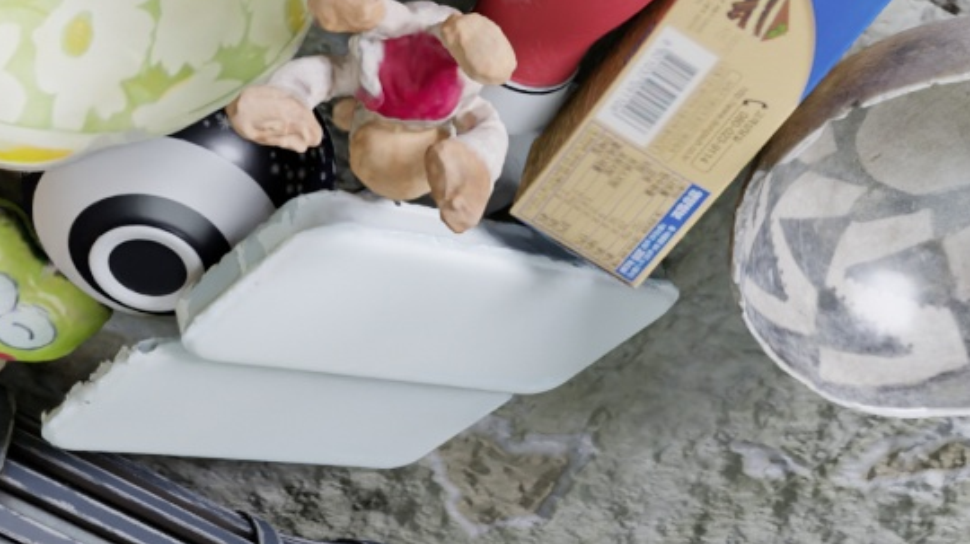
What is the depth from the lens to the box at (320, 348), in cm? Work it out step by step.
Opposite edges: (42, 428), (674, 289)
Physical size parallel to the image plane ≈ 25.7 cm
Apparent size = √((674 − 42)² + (428 − 289)²) = 647 px
Focal length ≈ 1650 px
Depth = focal length × physical size ÷ apparent size = 1650 × 25.7 ÷ 647 = 65.5 cm
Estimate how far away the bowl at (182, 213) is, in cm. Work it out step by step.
Opposite edges: (43, 251), (335, 157)
Physical size parallel to the image plane ≈ 11.5 cm
Apparent size = √((335 − 43)² + (251 − 157)²) = 307 px
Depth = focal length × physical size ÷ apparent size = 1650 × 11.5 ÷ 307 = 61.8 cm
